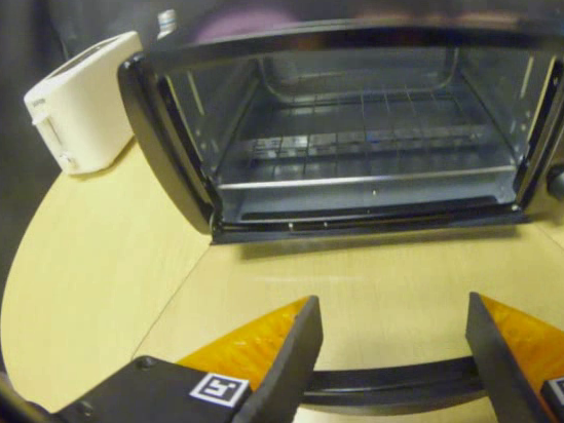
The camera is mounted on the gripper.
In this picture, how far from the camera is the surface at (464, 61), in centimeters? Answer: around 30.5cm
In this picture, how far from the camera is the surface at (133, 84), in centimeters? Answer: around 17.4cm
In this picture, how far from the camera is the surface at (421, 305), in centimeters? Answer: around 23.3cm
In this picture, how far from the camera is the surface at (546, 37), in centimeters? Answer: around 12.0cm
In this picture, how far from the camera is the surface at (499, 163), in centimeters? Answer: around 23.0cm
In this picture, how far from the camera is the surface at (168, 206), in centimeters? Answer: around 37.7cm
